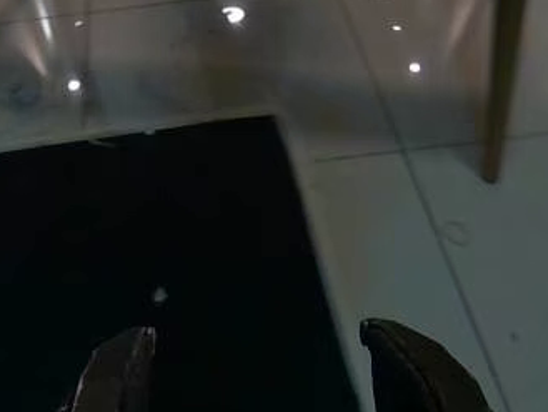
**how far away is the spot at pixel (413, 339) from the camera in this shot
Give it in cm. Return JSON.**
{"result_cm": 10.0}

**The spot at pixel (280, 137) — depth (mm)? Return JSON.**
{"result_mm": 1226}

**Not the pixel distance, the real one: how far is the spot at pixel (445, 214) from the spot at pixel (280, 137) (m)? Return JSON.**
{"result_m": 0.316}

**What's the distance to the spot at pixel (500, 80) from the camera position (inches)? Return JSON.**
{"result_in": 41.7}

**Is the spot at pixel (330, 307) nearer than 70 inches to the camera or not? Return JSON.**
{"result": true}

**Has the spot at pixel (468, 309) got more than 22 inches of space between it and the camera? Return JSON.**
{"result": true}

